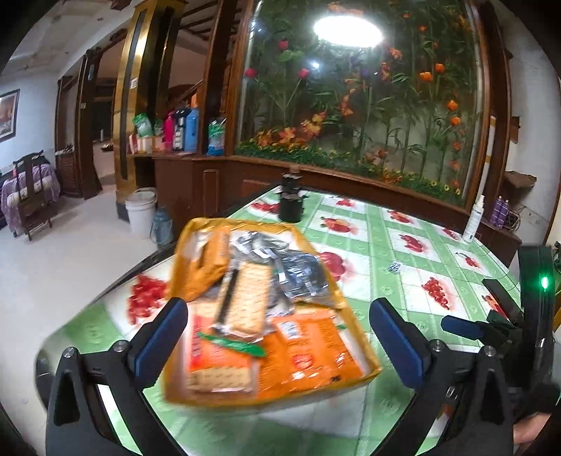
* **range to the spot at pixel (214, 88):** 132.3 cm.
* **range to the yellow tray seen at (364, 377):** 14.6 cm.
* **range to the spot at pixel (123, 145):** 156.8 cm.
* **range to the spot at pixel (325, 282):** 24.6 cm.
* **range to the spot at pixel (399, 123):** 112.2 cm.
